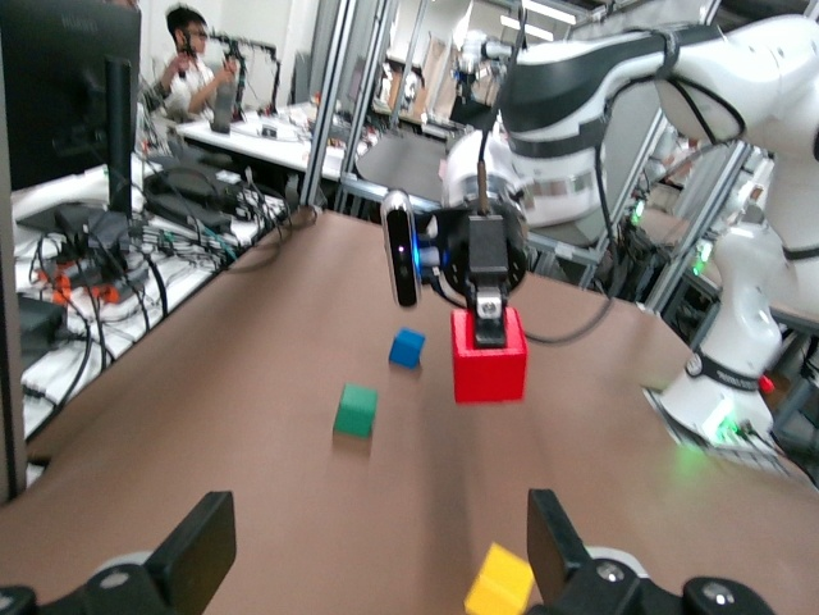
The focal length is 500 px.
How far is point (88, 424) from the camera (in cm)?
58.3
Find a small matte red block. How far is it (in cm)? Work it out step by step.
Location: (490, 374)
Edge pixels: (453, 357), (526, 354)
Apparent size = sqrt((526 - 453)^2 + (357 - 354)^2) = 73 px
Actual size ≈ 6.3 cm
Distance = focal length * actual size / apparent size = 500 * 6.3 / 73 = 43.2 cm
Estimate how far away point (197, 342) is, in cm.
78.8
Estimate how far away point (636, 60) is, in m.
0.499
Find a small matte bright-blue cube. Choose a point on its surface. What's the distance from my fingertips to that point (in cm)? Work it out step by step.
Where the fingertips would meet: at (382, 500), depth ≈ 16.4 cm
Small matte bright-blue cube: at (407, 345), depth ≈ 87.8 cm
Forward = object depth - fingertip depth = 87.8 - 16.4 = 71.4 cm
Right of the fingertips ≈ 0.0 cm
Down from the fingertips ≈ -0.5 cm
Total distance = sqrt(forward^2 + right^2 + down^2) = sqrt(71.4^2 + 0.0^2 + (-0.5)^2) = 71.4 cm
